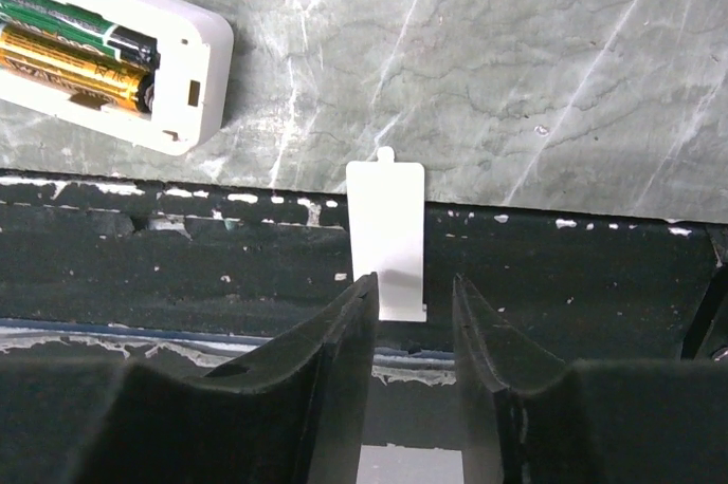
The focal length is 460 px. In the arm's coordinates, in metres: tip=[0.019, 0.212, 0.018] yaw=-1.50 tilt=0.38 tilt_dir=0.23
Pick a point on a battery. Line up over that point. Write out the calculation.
Battery: pixel (75, 26)
Where the gripper would land: (416, 269)
Offset right in the picture ≈ -0.077 m
Offset up in the picture ≈ 0.079 m
Picture right, in the arm's axes = (cos(yaw), sin(yaw)) = (cos(-1.50), sin(-1.50)) = (0.071, -0.997)
Picture up, in the arm's axes = (-sin(yaw), cos(yaw)) = (0.997, 0.071)
Move = offset right × picture right + offset up × picture up = -0.077 × (0.071, -0.997) + 0.079 × (0.997, 0.071) = (0.073, 0.082) m
New position = tip + move = (0.019, 0.212) + (0.073, 0.082) = (0.092, 0.294) m
Distance to move = √(0.073² + 0.082²) = 0.110 m
Already lined up (within 0.02 m)? 0.110 ≥ 0.02, so no
